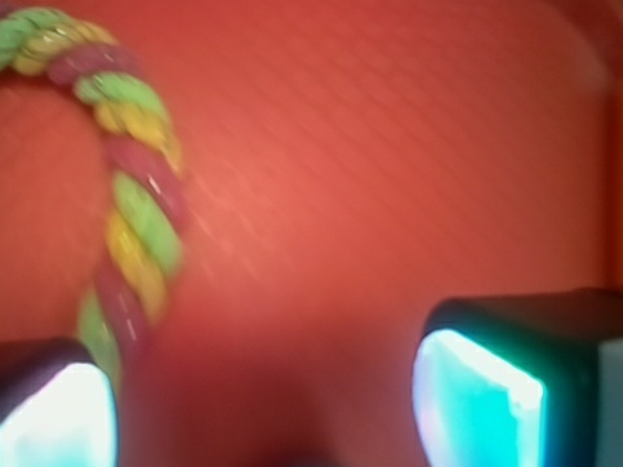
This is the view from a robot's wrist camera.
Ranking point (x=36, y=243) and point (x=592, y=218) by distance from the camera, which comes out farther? Point (x=592, y=218) is the farther one.
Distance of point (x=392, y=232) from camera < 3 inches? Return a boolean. false
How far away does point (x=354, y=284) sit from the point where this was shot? Depth: 5.0 inches.
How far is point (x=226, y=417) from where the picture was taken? That's 4.3 inches.
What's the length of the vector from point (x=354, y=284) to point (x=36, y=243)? 3.4 inches or so.
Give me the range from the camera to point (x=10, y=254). 3.8 inches from the camera.
